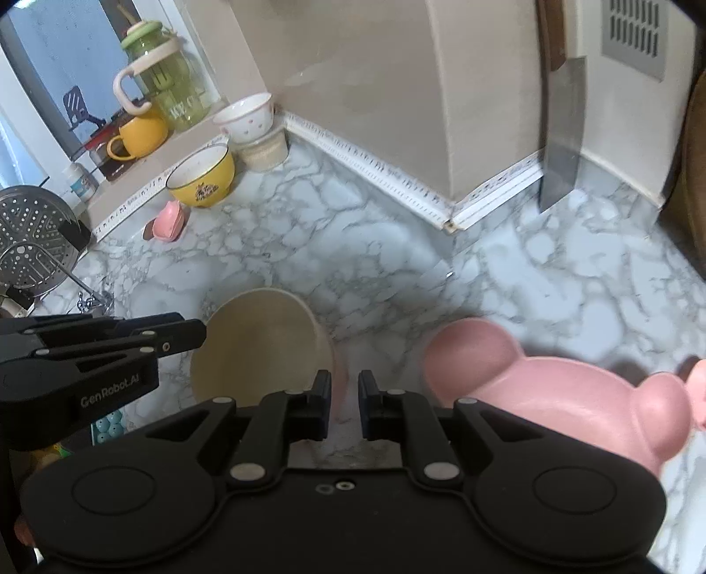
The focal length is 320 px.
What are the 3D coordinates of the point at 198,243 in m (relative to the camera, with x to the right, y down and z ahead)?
(-0.236, -0.090, 0.485)

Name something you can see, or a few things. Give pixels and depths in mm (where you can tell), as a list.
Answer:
- pink bear-shaped plate (565, 393): 200 mm
- cleaver (563, 133): 275 mm
- beige bowl (260, 345)

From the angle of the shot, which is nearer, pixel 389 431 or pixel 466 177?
pixel 389 431

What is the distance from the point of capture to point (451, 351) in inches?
9.32

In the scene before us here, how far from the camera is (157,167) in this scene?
20.81 inches

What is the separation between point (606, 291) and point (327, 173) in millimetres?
426

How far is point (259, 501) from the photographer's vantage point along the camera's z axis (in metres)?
0.049

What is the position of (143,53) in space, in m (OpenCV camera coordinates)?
(-0.358, -0.435, 0.370)

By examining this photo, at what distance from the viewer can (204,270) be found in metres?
0.444

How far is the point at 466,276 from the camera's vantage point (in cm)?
32.8

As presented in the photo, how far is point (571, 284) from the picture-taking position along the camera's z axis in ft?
0.944

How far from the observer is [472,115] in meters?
0.227

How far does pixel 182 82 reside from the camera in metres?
0.462

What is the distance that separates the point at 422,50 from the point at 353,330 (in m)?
0.259

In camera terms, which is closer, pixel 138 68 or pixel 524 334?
pixel 524 334

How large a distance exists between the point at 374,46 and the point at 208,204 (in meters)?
0.407

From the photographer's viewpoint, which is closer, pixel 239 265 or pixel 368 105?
pixel 368 105

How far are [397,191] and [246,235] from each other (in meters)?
0.233
